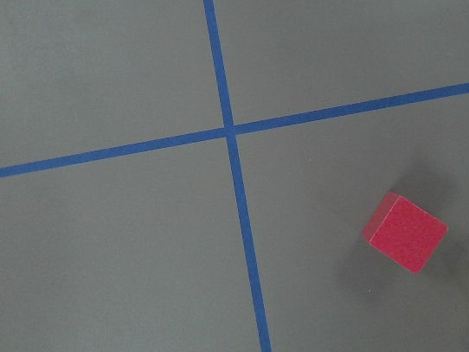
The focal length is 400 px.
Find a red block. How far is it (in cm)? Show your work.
Pixel: (401, 230)
Edge pixels: (388, 255), (419, 207)
Size in pixels = √((419 - 388)² + (255 - 207)²) = 57 px
True size ≈ 4.9 cm
Depth = focal length · true size / size in pixels = 400 · 4.9 / 57 = 34.4 cm
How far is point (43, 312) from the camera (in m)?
0.413
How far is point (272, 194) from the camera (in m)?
0.404
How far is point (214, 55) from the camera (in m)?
0.415
